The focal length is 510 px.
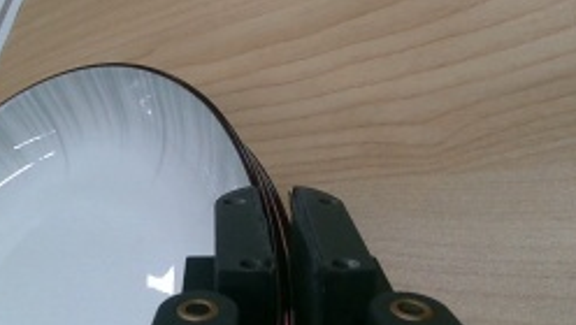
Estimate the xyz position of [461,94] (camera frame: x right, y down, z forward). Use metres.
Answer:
(0.050, -0.020, 0.157)

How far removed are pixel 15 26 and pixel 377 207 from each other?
29.7cm

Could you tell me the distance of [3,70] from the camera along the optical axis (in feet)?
1.001

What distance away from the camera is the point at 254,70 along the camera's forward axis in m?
0.201

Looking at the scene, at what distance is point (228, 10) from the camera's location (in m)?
0.228

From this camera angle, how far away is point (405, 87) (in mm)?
166

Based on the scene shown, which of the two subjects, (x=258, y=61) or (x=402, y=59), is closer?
(x=402, y=59)

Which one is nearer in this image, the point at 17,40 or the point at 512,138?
the point at 512,138

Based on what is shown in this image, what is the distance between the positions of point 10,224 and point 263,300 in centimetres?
14.9

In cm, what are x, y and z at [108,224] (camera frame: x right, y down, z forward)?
(-6.0, 2.1, 16.3)

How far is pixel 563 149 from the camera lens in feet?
0.446

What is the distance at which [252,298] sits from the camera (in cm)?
7.3

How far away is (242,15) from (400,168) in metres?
0.109

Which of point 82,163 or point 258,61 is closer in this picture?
point 82,163

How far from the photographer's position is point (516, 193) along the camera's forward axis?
0.443 ft

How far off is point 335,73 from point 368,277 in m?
0.118

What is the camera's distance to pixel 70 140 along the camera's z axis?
174 mm

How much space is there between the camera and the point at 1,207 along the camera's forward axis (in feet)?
0.599

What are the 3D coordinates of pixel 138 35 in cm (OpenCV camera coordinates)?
(-7.6, -6.4, 25.3)

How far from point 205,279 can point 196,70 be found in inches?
5.93

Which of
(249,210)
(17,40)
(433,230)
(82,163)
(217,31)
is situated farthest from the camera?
(17,40)

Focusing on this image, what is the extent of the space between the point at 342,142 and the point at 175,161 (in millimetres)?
54

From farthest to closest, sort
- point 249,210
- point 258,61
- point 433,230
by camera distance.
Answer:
point 258,61 > point 433,230 > point 249,210
